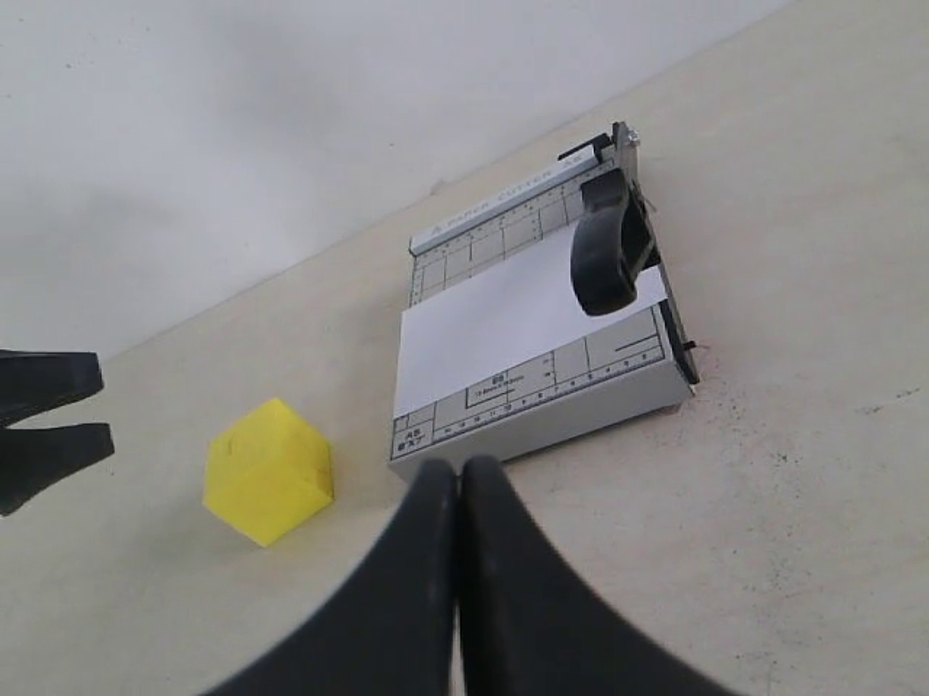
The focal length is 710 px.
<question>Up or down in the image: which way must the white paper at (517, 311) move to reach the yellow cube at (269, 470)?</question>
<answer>down</answer>
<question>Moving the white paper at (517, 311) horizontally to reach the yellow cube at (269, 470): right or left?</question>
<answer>left</answer>
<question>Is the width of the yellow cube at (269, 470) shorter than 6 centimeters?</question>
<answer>no</answer>
